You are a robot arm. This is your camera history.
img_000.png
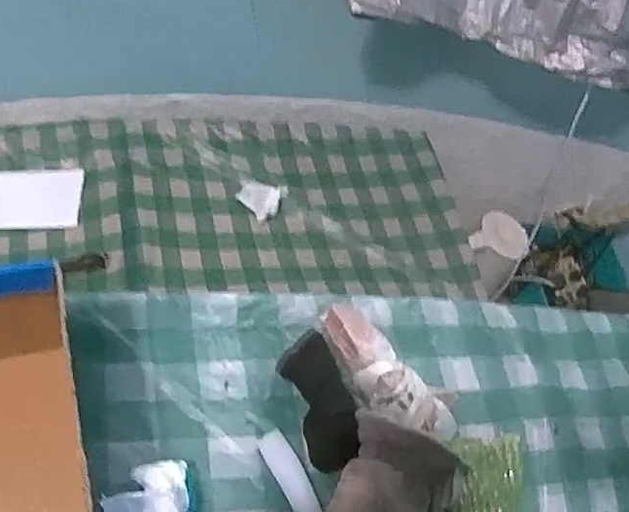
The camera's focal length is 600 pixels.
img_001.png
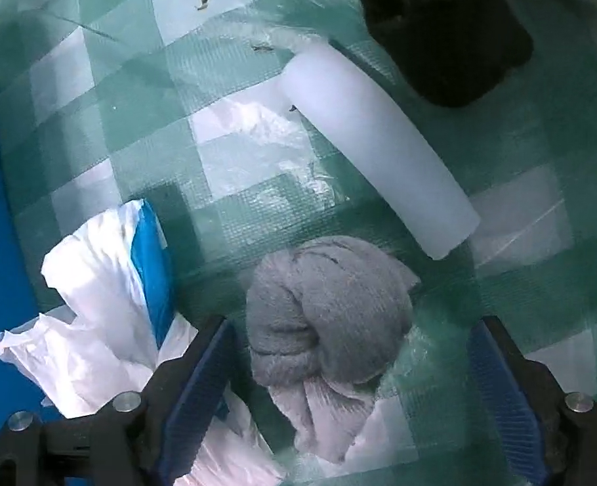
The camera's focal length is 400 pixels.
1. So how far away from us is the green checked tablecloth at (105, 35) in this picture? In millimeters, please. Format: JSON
{"answer_mm": 129}
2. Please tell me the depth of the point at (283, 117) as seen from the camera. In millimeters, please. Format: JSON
{"answer_mm": 120}
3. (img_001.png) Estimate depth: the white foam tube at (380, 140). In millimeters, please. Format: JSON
{"answer_mm": 105}
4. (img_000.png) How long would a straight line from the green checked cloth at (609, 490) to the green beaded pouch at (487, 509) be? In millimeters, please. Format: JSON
{"answer_mm": 155}
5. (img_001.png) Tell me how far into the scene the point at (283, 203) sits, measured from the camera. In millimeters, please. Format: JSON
{"answer_mm": 123}
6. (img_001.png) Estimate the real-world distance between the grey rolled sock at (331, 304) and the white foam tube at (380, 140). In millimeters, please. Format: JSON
{"answer_mm": 46}
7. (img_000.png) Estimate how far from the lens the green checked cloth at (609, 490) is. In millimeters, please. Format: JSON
{"answer_mm": 477}
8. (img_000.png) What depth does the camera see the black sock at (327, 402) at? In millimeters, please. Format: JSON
{"answer_mm": 402}
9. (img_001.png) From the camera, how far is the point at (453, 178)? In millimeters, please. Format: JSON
{"answer_mm": 103}
